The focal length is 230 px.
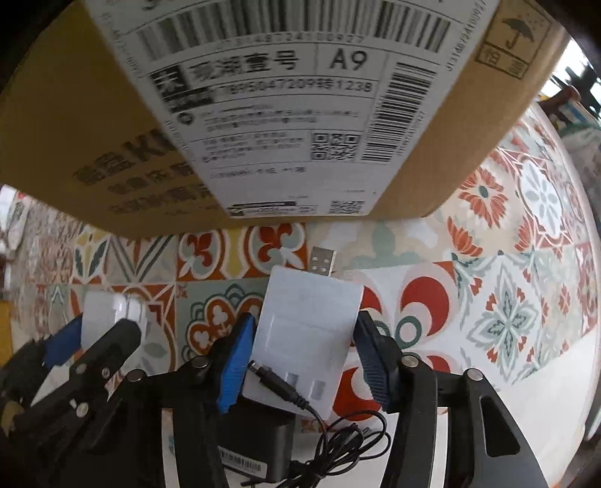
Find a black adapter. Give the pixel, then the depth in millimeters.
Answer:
[255,446], 80 millimeters

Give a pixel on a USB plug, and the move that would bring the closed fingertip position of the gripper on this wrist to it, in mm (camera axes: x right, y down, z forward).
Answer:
(323, 261), offset (9, -35, -10)

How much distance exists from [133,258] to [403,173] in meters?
0.173

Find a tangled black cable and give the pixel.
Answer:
[349,443]

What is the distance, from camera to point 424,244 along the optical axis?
0.115 metres

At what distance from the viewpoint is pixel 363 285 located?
10.8cm

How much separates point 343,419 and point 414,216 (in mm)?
116

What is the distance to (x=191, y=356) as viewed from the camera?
0.116m

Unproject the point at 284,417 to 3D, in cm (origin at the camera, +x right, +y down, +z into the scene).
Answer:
(-0.9, 7.7, 9.2)

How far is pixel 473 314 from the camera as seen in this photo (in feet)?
0.339

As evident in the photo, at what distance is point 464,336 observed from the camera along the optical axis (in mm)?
101

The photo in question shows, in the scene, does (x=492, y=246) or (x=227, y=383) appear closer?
(x=227, y=383)

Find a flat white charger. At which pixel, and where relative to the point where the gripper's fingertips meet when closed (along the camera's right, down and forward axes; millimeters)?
(306, 338), offset (0, 1, -24)

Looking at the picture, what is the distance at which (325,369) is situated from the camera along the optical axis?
0.102 meters

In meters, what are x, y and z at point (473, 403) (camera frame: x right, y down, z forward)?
(0.054, 0.046, 0.048)

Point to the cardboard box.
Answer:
(263, 94)

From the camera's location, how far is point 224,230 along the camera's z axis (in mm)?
129

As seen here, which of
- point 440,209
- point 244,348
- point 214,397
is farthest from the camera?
point 440,209

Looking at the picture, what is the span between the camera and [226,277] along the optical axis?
0.404 ft

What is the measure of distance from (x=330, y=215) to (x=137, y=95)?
98 millimetres

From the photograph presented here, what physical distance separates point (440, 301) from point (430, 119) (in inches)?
3.73

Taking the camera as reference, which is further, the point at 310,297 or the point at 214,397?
the point at 310,297
